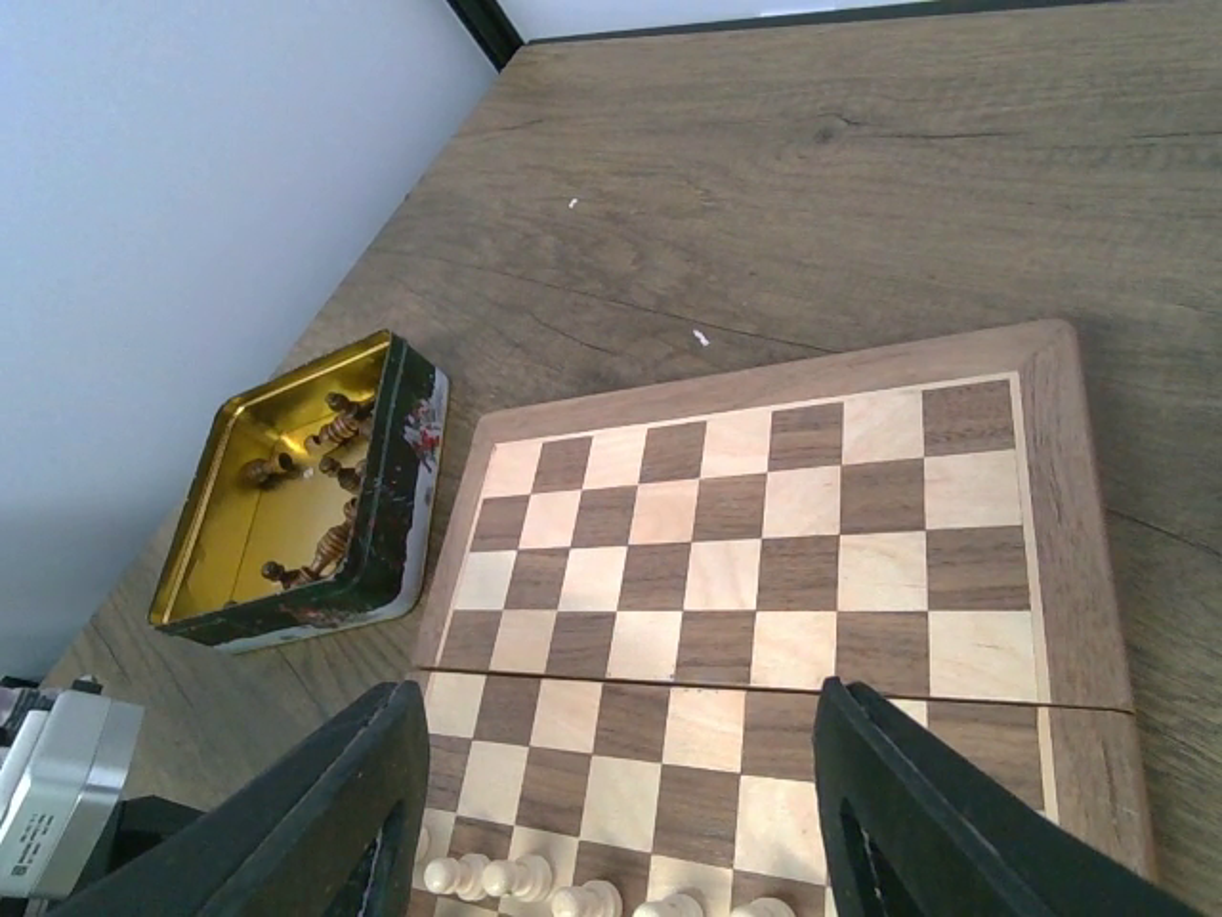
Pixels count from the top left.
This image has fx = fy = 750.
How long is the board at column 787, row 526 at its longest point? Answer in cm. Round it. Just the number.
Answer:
28
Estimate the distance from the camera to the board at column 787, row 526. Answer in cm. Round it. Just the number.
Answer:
29
